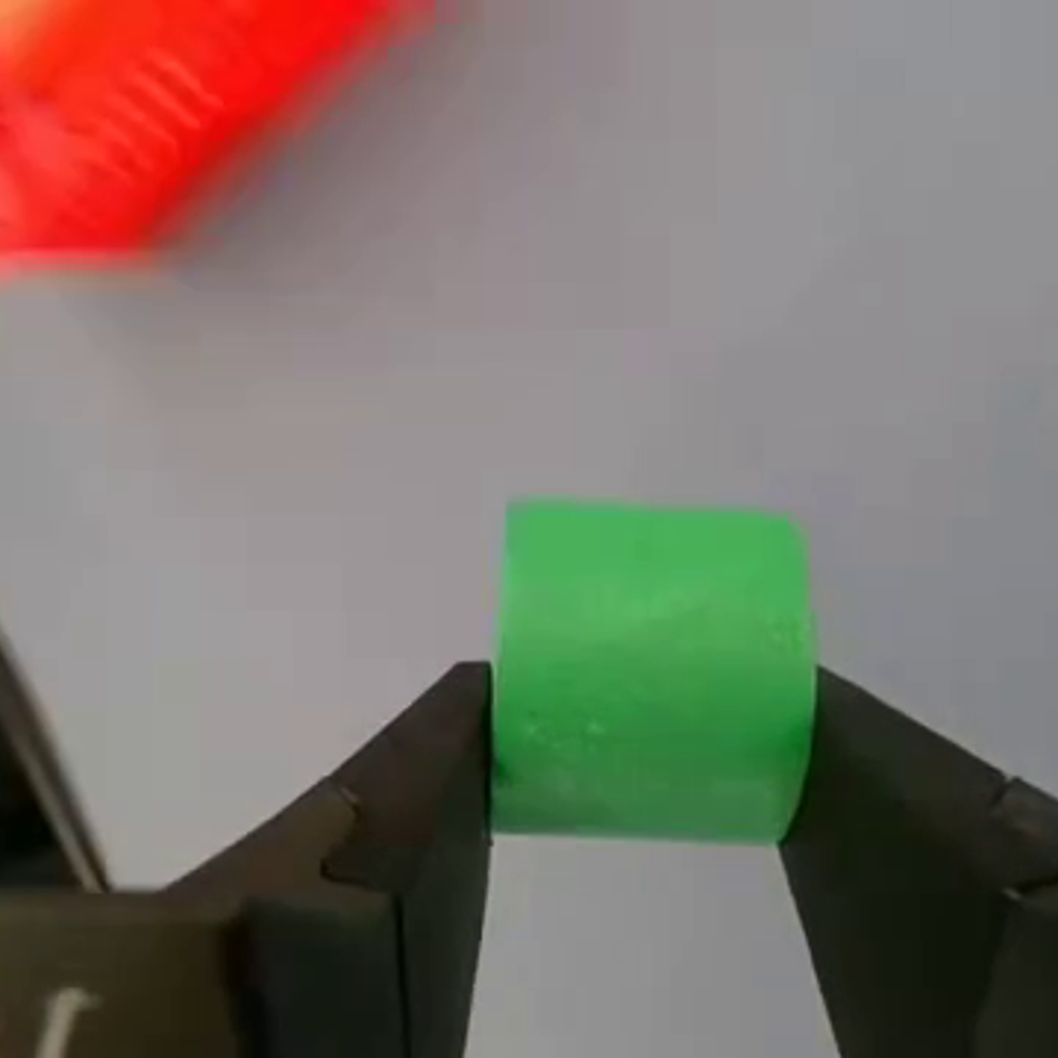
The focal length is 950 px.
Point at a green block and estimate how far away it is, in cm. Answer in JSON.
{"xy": [656, 650], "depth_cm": 9.1}
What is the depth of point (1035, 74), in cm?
17.1
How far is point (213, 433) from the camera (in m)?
0.256
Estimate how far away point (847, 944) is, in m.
0.081
